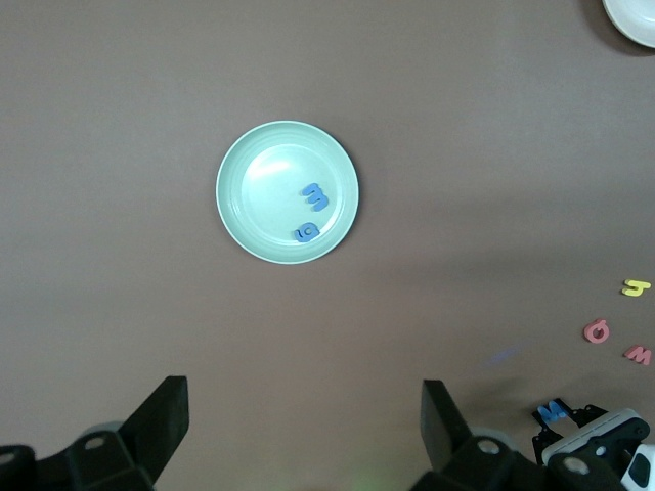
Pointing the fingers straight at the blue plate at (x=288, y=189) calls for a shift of 5.2cm left and 11.2cm up.
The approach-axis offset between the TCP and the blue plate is 41.9cm.
